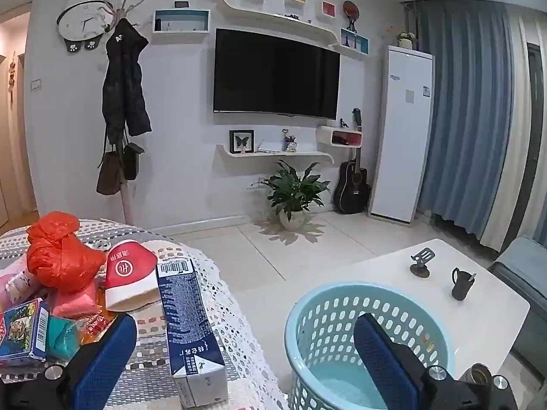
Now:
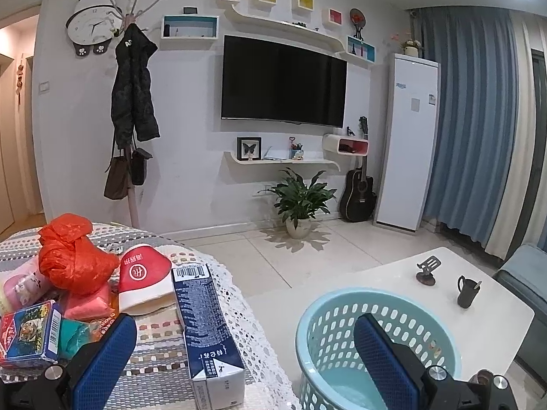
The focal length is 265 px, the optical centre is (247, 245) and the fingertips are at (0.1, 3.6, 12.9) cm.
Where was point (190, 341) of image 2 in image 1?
[172, 337]
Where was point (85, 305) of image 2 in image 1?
[72, 302]
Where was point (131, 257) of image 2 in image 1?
[118, 254]
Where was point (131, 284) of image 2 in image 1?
[117, 281]
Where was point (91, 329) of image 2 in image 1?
[78, 326]
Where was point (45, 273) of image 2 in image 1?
[34, 272]
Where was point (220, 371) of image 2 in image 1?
[201, 368]
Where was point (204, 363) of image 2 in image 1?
[185, 360]
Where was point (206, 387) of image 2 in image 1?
[187, 384]
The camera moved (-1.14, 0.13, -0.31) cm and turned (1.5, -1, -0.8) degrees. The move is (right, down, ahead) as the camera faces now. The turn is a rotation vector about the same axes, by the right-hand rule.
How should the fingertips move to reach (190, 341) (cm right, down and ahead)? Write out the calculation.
In image 1: (172, 337)
Lens distortion: too large to triangulate
Depth ≈ 18.7 cm
Right of the camera ≈ -4.3 cm
Down from the camera ≈ 7.2 cm
Offset = (right, down, depth) - fingertips = (-4.3, 7.2, 18.7) - (0.1, 3.6, 12.9) = (-4.4, 3.6, 5.8) cm
Between the fingers? no
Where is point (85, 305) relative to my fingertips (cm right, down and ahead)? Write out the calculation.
In image 1: (72, 302)
Lens distortion: too large to triangulate
Depth ≈ 24.0 cm
Right of the camera ≈ -17.4 cm
Down from the camera ≈ 6.4 cm
Offset = (right, down, depth) - fingertips = (-17.4, 6.4, 24.0) - (0.1, 3.6, 12.9) = (-17.5, 2.8, 11.1) cm
Between the fingers? no
